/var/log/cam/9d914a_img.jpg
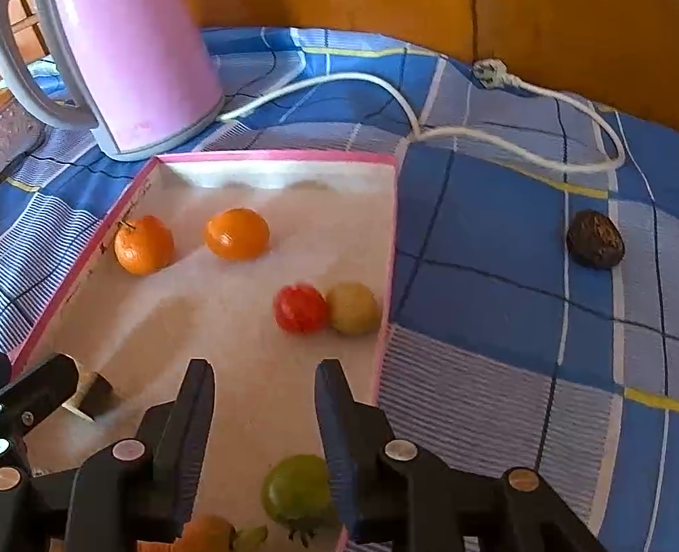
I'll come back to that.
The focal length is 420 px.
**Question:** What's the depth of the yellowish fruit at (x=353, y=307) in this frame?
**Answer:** 204 mm

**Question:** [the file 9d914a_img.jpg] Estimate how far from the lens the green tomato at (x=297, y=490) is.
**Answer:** 140 mm

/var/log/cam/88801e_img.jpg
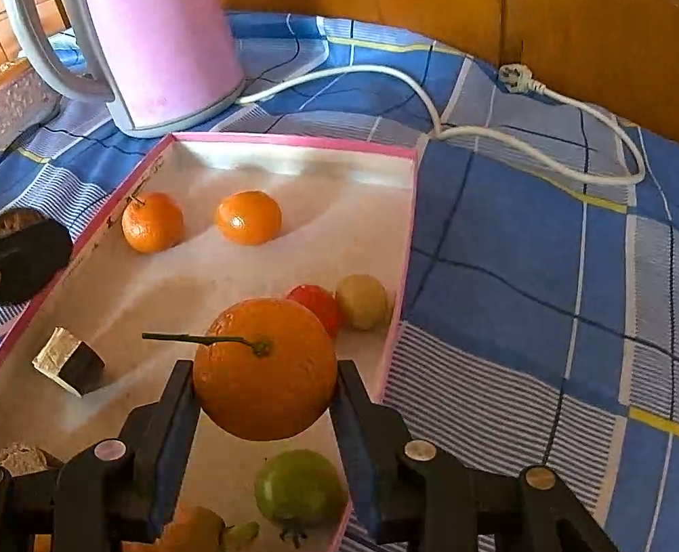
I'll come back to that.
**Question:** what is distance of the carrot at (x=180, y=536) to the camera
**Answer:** 120 mm

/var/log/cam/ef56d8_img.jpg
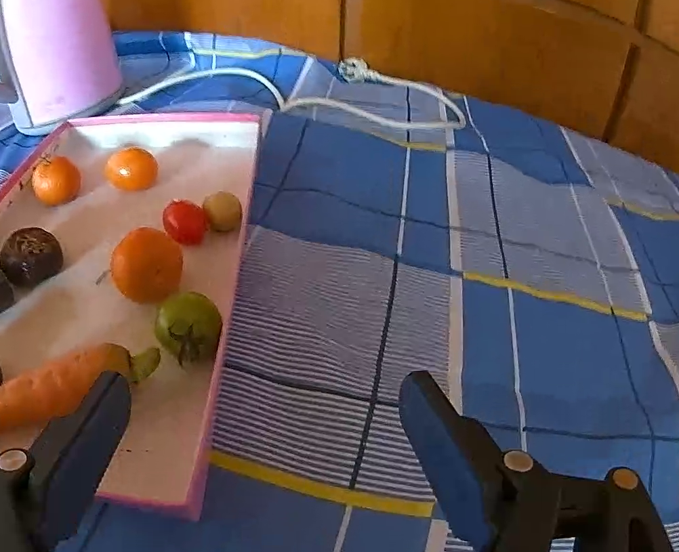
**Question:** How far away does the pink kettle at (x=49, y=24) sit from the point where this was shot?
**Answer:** 277 mm

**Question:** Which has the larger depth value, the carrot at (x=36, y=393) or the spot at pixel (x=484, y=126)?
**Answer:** the spot at pixel (x=484, y=126)

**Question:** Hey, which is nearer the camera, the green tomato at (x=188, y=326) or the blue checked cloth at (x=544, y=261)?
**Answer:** the green tomato

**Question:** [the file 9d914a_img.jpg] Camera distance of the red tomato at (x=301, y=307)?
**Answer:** 201 mm

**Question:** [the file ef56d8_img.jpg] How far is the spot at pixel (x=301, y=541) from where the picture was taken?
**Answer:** 143 mm

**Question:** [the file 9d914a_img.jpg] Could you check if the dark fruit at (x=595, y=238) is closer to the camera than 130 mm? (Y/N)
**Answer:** N

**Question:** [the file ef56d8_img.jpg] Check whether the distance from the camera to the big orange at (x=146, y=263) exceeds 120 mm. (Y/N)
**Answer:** Y

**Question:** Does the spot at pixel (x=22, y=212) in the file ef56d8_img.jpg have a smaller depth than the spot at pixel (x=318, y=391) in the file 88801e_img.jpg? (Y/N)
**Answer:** N

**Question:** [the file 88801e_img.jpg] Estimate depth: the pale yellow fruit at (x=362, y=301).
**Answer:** 197 mm

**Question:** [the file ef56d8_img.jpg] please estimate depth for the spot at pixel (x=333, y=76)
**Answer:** 475 mm

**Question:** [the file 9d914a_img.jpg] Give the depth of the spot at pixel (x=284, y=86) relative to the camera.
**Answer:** 413 mm

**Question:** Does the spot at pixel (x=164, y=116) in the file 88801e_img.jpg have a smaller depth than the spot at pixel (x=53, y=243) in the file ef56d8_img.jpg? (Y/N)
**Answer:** N

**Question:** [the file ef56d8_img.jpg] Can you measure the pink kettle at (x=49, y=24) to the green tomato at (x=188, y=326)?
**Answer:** 354 mm

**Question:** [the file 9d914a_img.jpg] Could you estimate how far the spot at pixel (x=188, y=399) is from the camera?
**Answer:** 95 mm

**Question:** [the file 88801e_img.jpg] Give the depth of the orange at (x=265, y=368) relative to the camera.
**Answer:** 99 mm

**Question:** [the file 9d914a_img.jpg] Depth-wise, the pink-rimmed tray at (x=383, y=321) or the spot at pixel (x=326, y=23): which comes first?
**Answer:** the pink-rimmed tray at (x=383, y=321)

